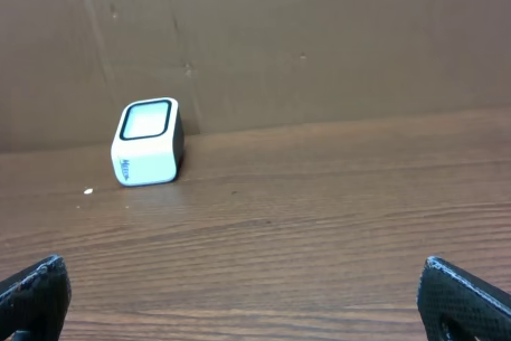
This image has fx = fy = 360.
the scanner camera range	50.5 centimetres
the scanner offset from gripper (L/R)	13.4 centimetres left
